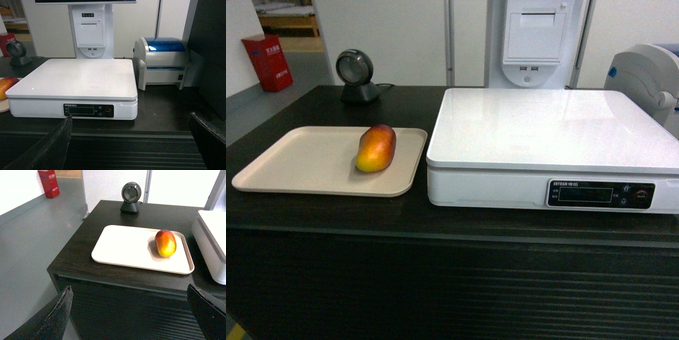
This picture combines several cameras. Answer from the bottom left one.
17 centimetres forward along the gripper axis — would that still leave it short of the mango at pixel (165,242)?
yes
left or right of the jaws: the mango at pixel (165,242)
right
